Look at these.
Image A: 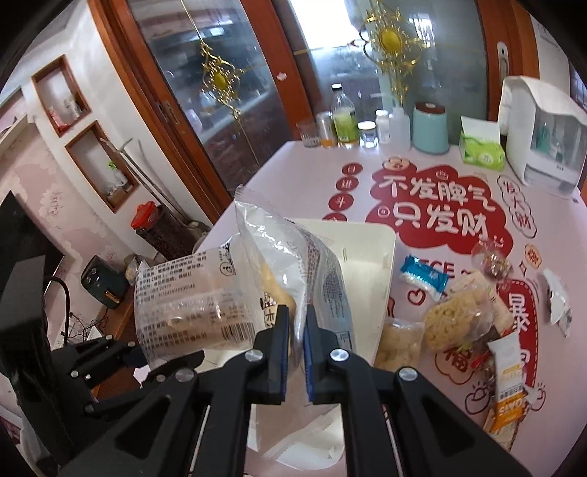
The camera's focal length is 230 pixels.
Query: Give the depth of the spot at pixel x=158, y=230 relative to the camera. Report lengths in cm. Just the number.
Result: 117.7
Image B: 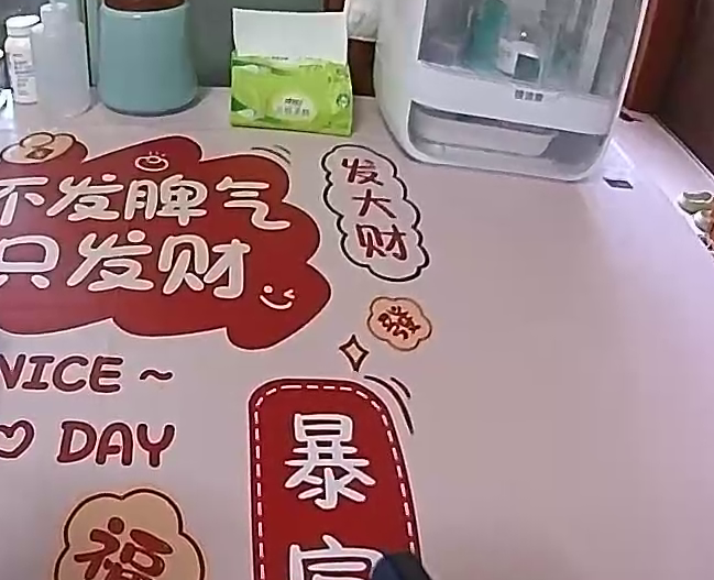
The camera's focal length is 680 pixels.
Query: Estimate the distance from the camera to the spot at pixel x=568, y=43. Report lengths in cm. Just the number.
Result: 63.6
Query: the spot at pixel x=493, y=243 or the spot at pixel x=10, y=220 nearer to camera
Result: spot at pixel x=10, y=220
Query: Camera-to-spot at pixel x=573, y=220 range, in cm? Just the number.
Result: 67.6
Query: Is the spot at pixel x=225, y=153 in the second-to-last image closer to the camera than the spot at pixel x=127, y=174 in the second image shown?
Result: no
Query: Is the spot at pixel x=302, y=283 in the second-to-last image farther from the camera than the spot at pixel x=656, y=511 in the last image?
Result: no
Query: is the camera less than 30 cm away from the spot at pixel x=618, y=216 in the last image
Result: no
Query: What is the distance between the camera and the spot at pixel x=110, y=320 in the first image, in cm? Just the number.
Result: 101.1
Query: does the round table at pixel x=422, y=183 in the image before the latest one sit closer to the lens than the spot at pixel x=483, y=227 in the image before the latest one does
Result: no
